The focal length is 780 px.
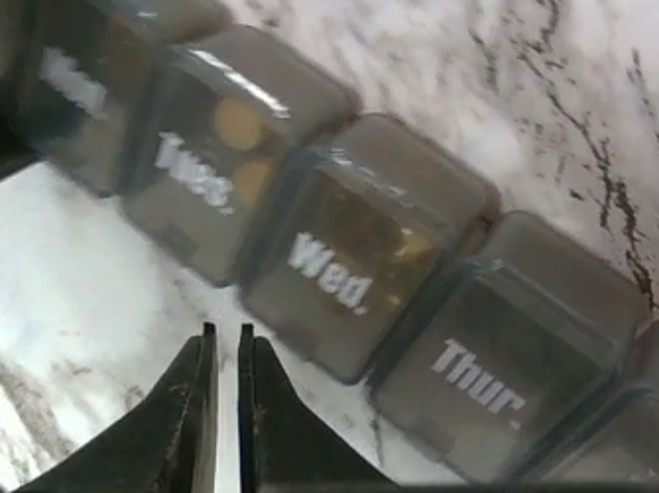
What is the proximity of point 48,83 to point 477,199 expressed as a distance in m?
0.079

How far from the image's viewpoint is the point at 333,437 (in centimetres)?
9.5

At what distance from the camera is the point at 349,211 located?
0.122 m

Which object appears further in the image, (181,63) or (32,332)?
(32,332)

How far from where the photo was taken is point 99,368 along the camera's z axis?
199mm

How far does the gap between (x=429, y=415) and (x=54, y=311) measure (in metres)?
0.113

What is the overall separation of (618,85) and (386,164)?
0.118 feet

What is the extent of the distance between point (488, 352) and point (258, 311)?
0.041 metres

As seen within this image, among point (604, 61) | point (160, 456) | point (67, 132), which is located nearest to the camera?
point (160, 456)

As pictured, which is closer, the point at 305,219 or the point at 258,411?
the point at 258,411

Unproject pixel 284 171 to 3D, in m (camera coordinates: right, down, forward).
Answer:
(-0.007, -0.012, 0.124)

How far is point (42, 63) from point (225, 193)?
0.141ft

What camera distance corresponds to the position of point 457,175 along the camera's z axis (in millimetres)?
131

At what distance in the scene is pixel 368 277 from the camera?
12.5cm

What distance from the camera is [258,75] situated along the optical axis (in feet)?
0.415

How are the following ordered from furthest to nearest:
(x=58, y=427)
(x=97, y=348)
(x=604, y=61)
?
(x=58, y=427) → (x=97, y=348) → (x=604, y=61)

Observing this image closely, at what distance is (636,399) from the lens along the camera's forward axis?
11.4 cm

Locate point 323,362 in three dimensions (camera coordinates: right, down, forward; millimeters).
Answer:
(-1, 20, 136)

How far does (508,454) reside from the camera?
127mm

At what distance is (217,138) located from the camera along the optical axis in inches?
4.99

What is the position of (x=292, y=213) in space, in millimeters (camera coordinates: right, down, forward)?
(-6, -5, 127)

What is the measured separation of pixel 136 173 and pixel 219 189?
0.058 feet

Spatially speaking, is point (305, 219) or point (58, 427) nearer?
point (305, 219)
